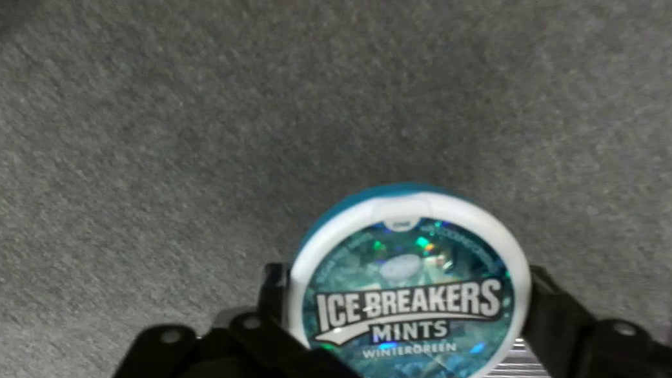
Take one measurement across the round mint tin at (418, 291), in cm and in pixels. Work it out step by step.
True span ≈ 7.6 cm
Opposite edges: (313, 229), (510, 346)
Span in the image = √((510 − 313)² + (346 − 229)²) = 229 px
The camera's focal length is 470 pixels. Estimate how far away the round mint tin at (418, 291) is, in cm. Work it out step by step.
Distance from the camera = focal length × true span / span in the image = 470 × 7.6 / 229 = 15.6 cm
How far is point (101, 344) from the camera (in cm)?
22.9
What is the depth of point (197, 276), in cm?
21.5
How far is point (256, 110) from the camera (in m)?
0.185
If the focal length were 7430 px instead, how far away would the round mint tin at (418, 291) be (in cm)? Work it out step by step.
Distance from the camera = focal length × true span / span in the image = 7430 × 7.6 / 229 = 246.6 cm
